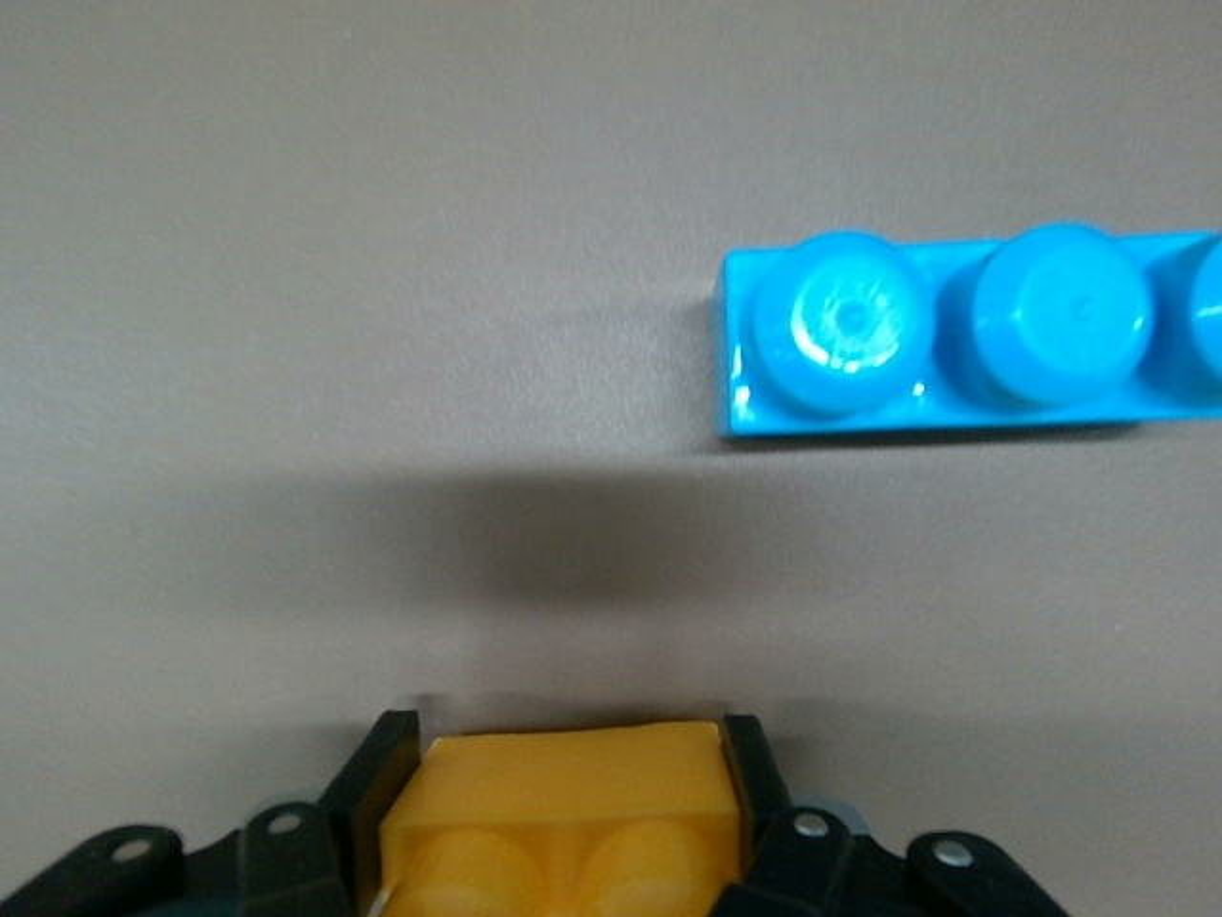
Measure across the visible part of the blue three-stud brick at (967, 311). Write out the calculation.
Real size: about 3.2 cm
Edges: (965, 241), (972, 426)
Size in pixels = sqrt((972 - 965)^2 + (426 - 241)^2) = 185 px
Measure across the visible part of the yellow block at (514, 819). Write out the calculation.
Real size: about 6.0 cm
Edges: (386, 819), (737, 819)
Size in pixels = 737 - 386 = 351 px
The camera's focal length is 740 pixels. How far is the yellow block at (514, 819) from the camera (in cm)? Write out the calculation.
Depth = focal length * real size / size in pixels = 740 * 6.0 / 351 = 12.6 cm
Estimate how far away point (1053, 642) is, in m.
0.164
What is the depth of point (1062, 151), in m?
0.159
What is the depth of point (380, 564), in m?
0.167
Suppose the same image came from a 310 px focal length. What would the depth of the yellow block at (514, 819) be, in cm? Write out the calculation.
Depth = focal length * real size / size in pixels = 310 * 6.0 / 351 = 5.3 cm
